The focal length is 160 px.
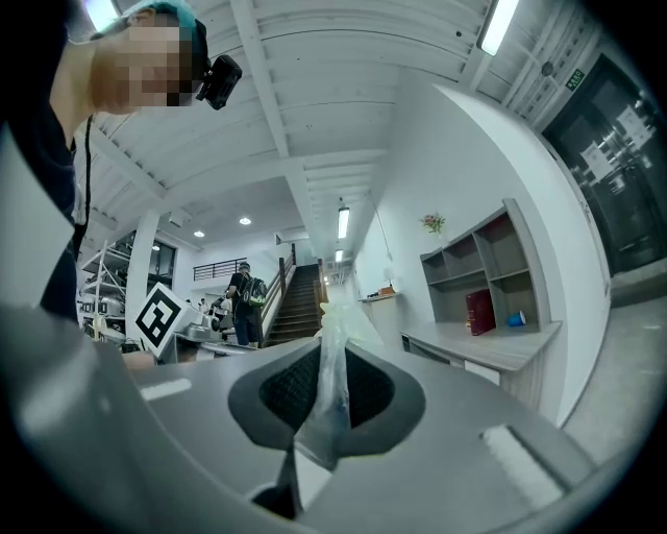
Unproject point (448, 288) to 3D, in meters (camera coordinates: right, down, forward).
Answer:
(0.934, 0.204, 1.123)

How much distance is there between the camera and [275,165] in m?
1.608

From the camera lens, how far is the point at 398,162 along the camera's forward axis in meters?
1.527

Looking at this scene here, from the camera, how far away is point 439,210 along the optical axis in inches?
43.55

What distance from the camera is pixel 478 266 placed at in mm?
805

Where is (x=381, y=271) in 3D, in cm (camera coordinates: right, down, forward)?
(85.4, 14.8, 277.2)

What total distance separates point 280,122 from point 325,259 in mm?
4044

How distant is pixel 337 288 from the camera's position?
17.371ft

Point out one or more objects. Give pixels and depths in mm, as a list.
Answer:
- backpack (256, 290): 2127 mm

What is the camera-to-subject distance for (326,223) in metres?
3.467

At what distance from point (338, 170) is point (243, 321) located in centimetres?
265.0

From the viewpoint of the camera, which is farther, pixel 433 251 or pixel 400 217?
pixel 400 217

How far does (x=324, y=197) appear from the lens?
266.2cm

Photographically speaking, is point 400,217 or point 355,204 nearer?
point 400,217

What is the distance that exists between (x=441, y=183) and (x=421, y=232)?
1.701 ft

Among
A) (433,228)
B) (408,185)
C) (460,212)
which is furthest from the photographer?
(408,185)

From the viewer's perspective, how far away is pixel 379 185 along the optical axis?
2170 millimetres

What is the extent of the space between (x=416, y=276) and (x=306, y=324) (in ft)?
8.455
